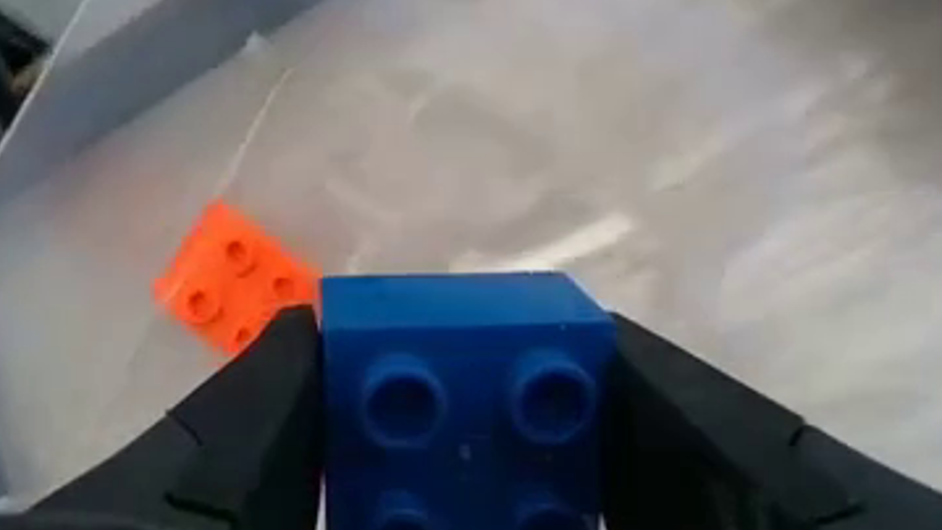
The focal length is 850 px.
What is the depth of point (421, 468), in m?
0.09
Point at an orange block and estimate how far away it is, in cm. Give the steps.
Location: (234, 279)
Edge pixels: (196, 334), (273, 237)
Apparent span = √((273 - 196)² + (334 - 237)²) = 124 px
Actual span ≈ 3.2 cm
Depth = focal length × actual span / apparent span = 850 × 3.2 / 124 = 21.9 cm
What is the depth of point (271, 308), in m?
0.21
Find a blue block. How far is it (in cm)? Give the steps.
Location: (463, 421)
Edge pixels: (326, 433), (599, 426)
Apparent span = √((599 - 326)² + (433 - 426)²) = 273 px
Actual span ≈ 2.9 cm
Depth = focal length × actual span / apparent span = 850 × 2.9 / 273 = 9.0 cm
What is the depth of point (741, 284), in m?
0.21
